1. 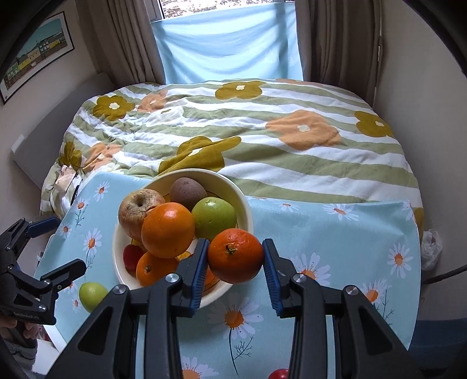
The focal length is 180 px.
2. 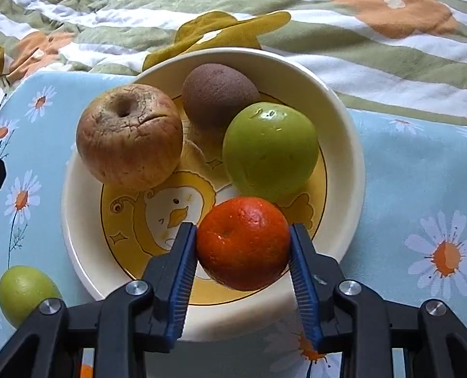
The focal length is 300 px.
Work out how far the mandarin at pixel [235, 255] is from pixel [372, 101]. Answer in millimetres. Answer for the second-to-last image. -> That's roughly 1371 mm.
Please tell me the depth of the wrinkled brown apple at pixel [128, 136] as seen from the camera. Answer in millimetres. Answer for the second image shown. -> Maybe 152 mm.
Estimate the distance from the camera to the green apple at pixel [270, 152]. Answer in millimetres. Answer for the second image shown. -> Its depth is about 146 mm.
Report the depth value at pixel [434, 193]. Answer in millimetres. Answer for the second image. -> The camera is 166 mm from pixel [434, 193].
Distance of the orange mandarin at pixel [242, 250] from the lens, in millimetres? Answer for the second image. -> Roughly 100 mm.
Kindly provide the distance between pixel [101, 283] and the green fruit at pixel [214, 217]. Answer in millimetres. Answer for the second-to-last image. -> It comes to 229 mm.
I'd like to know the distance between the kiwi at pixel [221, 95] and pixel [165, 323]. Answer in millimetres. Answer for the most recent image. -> Estimated: 147 mm.
